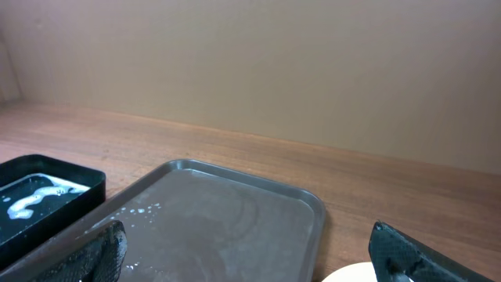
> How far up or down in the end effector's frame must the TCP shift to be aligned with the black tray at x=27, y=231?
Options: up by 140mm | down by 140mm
down by 140mm
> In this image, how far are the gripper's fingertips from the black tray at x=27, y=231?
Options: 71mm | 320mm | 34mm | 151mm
320mm
